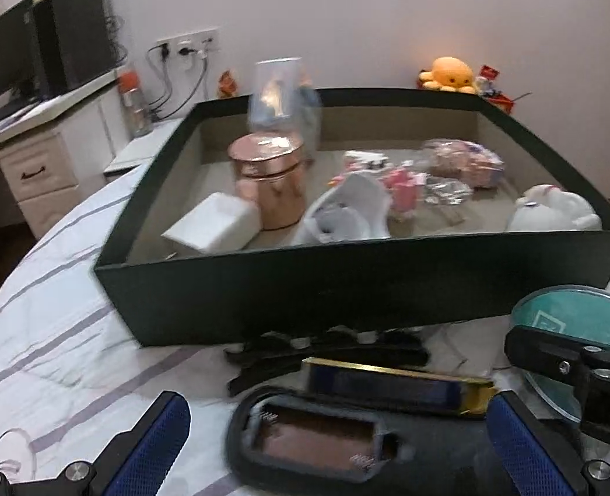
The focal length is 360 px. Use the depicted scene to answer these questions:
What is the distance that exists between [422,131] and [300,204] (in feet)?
0.590

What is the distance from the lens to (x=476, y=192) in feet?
0.866

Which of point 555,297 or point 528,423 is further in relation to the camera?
point 555,297

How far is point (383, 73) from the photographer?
1.240 meters

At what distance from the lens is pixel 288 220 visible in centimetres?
23.4

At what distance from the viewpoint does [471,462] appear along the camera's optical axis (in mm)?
103

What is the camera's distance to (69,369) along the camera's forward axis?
0.513ft

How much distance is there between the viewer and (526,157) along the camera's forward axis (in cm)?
24.6

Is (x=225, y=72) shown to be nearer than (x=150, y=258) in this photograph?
No

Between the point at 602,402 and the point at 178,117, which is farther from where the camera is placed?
the point at 178,117

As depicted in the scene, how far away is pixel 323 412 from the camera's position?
4.94 inches

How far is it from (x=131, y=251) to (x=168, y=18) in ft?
4.383

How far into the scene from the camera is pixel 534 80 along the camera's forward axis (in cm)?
118.3

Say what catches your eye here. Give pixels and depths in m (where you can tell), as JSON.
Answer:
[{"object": "black hair clip", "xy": [326, 349], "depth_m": 0.156}, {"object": "orange plush", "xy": [449, 76], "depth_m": 1.040}, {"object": "clear lid", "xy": [583, 317]}, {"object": "dark green box", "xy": [343, 286], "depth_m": 0.148}, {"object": "copper tin", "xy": [269, 180], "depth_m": 0.213}, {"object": "monitor", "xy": [2, 61]}]

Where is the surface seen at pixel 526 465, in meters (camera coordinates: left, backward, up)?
(-0.057, -0.066, -0.055)

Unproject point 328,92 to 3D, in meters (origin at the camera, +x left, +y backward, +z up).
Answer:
(-0.019, -0.316, 0.147)

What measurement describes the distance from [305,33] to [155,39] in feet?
1.885

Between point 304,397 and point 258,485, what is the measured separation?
4.0 cm
